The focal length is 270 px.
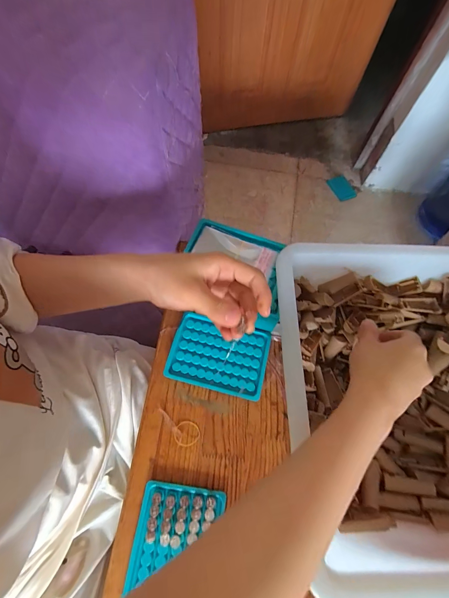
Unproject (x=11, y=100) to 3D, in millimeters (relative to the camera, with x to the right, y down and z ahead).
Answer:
(-220, -205, 278)

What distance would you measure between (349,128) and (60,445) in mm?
1644

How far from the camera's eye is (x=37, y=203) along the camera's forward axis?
40.4cm

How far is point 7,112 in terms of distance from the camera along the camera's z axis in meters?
0.291

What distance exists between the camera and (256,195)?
1193 mm

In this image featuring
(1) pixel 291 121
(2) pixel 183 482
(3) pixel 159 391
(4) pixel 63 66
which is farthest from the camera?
(1) pixel 291 121

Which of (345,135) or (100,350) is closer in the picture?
(100,350)

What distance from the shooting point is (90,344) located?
39.8cm

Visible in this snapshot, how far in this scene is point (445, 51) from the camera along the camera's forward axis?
0.726 meters

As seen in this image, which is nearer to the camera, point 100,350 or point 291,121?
point 100,350

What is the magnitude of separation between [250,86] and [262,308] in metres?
1.333

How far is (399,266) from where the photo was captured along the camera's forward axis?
0.335 m

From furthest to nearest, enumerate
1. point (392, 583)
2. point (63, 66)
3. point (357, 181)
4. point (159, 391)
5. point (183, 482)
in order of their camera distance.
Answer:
1. point (357, 181)
2. point (159, 391)
3. point (183, 482)
4. point (63, 66)
5. point (392, 583)

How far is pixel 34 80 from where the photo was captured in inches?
10.51

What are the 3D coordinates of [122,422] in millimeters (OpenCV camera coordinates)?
(-143, 173, 376)

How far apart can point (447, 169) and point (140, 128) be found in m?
1.227

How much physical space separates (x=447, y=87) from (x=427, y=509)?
1098mm

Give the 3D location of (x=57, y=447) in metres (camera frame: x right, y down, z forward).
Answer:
(-0.176, 0.156, 0.282)

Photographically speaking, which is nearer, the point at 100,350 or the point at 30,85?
the point at 30,85

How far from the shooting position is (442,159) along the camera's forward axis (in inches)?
39.42

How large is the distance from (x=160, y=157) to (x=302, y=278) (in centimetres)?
23.4

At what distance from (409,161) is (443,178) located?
15.0 centimetres

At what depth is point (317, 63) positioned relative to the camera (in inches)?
42.18
